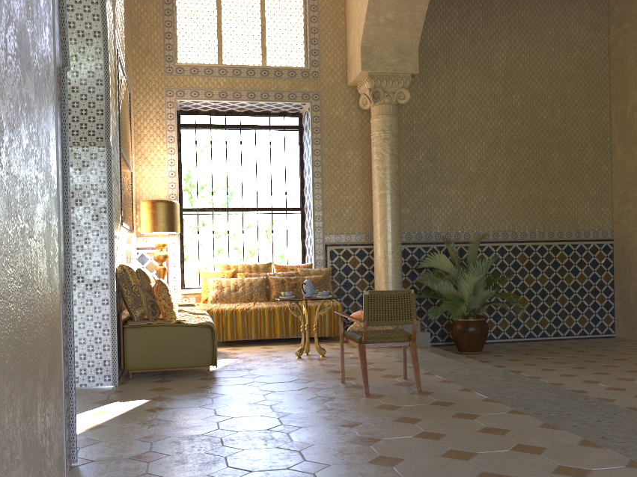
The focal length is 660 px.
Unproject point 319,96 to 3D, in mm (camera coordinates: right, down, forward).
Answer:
(30, -3030, 14347)

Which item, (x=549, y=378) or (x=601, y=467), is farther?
(x=549, y=378)

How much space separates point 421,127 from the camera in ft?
48.5

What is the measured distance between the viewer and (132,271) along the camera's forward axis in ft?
30.3

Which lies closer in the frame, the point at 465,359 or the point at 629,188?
the point at 465,359

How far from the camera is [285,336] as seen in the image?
12589 millimetres

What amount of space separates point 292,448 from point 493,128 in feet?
37.4

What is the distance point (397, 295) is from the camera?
25.6 feet

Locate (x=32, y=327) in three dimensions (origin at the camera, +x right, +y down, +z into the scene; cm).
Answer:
(-171, 53, 391)

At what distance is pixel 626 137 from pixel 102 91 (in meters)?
11.8

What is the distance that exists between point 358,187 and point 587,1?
7.06 meters

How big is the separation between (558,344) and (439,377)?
7.01 meters

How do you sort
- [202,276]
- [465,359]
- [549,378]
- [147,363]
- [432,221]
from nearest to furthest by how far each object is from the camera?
1. [147,363]
2. [549,378]
3. [465,359]
4. [202,276]
5. [432,221]

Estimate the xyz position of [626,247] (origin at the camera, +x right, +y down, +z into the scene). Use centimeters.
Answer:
(700, 22, 1516)

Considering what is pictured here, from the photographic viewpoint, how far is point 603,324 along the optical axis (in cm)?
1551

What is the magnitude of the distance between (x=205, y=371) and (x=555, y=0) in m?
11.9

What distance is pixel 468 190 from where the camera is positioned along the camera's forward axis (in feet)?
49.0

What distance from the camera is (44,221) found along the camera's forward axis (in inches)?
172

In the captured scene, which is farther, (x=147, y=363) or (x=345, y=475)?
(x=147, y=363)

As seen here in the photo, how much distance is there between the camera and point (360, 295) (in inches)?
565

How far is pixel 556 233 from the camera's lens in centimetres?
1535

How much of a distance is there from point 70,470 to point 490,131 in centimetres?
1241

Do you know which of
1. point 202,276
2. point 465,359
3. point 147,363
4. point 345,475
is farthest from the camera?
point 202,276
